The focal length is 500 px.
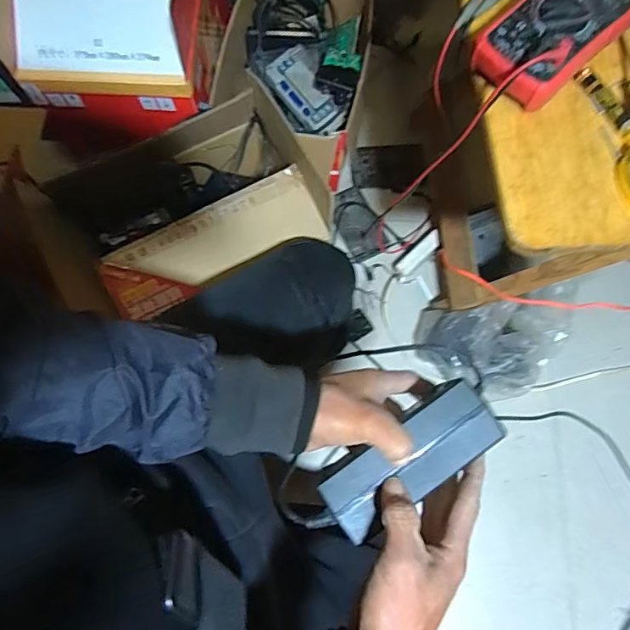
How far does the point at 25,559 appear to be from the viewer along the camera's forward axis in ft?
0.865

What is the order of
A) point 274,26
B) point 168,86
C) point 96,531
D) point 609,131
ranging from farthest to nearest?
point 274,26
point 168,86
point 609,131
point 96,531

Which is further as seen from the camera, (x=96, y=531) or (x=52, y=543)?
(x=96, y=531)

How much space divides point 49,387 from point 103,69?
661 millimetres

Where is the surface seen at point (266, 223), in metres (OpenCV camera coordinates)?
(-0.067, -0.129, 0.702)

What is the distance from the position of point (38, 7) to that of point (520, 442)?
3.553 feet

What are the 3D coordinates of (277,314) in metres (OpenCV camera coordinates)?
(-0.043, -0.001, 0.583)

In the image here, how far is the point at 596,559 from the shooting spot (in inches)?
33.10

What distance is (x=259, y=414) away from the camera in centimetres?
38.1

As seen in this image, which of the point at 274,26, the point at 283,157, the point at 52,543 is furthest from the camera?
the point at 274,26

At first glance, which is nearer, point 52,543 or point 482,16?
point 52,543

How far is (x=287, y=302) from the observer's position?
593 millimetres

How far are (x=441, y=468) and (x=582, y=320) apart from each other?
0.705 metres

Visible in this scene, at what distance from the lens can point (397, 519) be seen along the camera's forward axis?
1.178 feet

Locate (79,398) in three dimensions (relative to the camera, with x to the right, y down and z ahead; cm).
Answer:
(-15.9, 5.6, 34.3)

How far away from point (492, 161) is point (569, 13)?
14.7 centimetres

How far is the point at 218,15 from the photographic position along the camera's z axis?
96.7 centimetres

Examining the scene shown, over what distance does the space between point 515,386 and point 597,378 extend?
7.34 inches

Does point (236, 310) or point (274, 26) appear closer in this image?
point (236, 310)

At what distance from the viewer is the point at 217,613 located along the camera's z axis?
1.238 ft

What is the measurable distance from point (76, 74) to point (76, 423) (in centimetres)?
67.9

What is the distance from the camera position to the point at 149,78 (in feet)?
2.609

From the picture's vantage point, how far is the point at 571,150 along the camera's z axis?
0.456 metres
